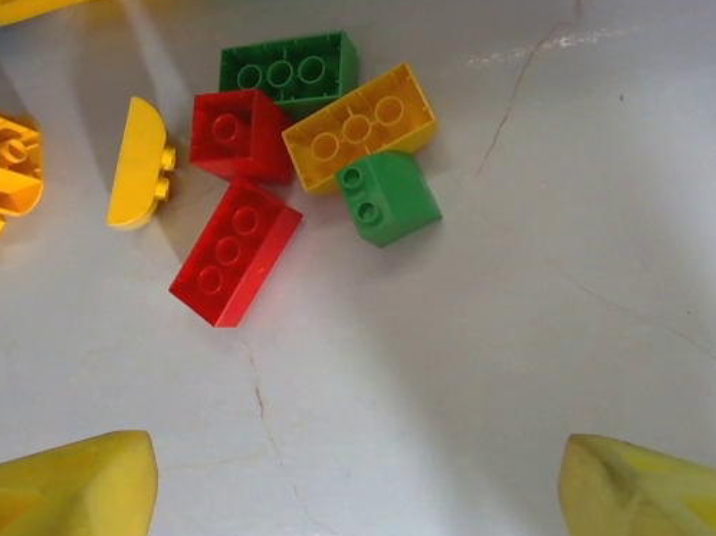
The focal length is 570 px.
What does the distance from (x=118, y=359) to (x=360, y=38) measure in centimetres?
20.7

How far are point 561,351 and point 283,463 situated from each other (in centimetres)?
13.3

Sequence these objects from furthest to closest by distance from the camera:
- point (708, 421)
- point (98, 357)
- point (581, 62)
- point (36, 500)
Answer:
point (98, 357) → point (581, 62) → point (708, 421) → point (36, 500)

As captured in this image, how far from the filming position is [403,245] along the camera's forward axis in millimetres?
254

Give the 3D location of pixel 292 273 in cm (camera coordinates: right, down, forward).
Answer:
(-3.1, 0.3, 27.0)

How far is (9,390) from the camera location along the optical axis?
0.319m

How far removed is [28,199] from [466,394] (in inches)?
10.74

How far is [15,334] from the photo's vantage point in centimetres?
32.3

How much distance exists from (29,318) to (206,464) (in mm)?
141

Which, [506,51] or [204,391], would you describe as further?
[204,391]

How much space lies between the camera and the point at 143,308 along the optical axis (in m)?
0.296

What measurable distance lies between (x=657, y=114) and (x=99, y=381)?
0.295m

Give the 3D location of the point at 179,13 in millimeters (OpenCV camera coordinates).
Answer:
(-100, -142, 310)

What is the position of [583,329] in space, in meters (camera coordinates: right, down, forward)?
(0.090, 0.025, 0.226)

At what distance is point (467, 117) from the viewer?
0.251m

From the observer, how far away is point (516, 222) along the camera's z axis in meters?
0.239

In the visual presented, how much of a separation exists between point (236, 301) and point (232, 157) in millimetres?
65

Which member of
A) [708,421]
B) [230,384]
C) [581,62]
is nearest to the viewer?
[708,421]

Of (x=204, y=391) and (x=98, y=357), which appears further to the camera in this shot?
(x=98, y=357)

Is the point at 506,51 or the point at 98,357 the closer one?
the point at 506,51

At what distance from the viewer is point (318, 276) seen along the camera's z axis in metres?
0.265

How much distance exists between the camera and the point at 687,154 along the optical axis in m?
0.221

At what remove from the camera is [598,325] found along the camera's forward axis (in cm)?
22.4
